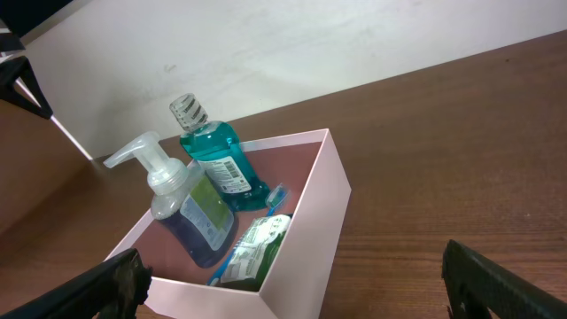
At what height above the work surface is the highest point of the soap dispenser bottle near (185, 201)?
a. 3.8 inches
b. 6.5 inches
b. 6.5 inches

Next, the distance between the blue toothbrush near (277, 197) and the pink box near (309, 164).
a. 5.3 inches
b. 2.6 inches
b. 2.6 inches

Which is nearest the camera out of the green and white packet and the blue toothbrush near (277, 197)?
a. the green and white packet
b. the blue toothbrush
a. the green and white packet

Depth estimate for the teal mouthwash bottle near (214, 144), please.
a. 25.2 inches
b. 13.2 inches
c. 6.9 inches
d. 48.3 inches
b. 13.2 inches

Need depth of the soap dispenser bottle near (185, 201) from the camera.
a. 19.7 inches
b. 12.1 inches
b. 12.1 inches

